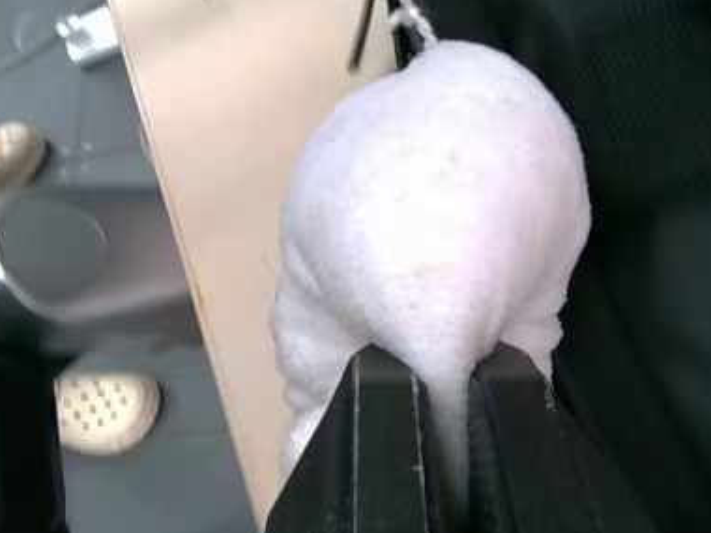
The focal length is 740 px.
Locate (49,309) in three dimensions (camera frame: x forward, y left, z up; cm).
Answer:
(35.6, 14.8, -2.1)

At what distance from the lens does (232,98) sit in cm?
20.9

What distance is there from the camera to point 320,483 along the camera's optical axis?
66 millimetres

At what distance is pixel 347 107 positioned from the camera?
0.326 ft

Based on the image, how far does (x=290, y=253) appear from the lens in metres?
0.10

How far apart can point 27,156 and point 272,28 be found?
1155mm

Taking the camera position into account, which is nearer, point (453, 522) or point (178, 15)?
point (453, 522)

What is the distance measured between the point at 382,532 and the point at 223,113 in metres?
0.17

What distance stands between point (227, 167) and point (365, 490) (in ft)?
0.48

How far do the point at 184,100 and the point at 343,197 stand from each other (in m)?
0.14

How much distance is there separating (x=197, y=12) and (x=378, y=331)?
0.18 m

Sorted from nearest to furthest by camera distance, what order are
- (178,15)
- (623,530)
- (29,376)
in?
(623,530) < (178,15) < (29,376)

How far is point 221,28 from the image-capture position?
0.22 m

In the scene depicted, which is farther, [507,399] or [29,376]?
[29,376]

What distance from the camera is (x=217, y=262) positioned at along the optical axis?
18.7cm

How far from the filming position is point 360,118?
9.6 cm

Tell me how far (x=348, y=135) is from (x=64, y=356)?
0.32 metres

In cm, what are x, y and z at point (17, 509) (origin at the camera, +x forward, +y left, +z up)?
(30.0, 13.9, -10.0)

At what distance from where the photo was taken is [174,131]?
0.21 m

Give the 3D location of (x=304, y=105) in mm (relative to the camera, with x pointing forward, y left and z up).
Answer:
(200, 14, 43)

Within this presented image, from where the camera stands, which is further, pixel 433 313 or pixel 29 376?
pixel 29 376

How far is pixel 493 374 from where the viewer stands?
2.90 inches

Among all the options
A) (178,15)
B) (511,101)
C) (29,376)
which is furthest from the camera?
(29,376)
